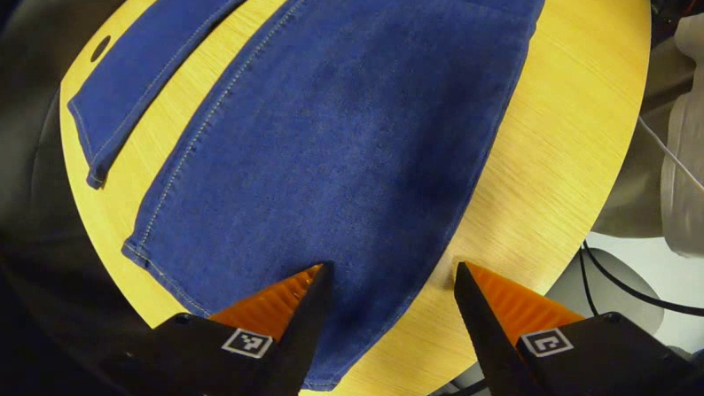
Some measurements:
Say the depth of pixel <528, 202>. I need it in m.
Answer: Around 0.151 m.
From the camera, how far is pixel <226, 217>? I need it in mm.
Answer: Somewhere near 176 mm.
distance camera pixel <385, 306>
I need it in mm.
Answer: Around 160 mm.
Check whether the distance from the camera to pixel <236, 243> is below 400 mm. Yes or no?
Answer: yes
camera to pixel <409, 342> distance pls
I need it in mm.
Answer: It's about 162 mm away.
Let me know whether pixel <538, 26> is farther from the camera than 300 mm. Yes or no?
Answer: no
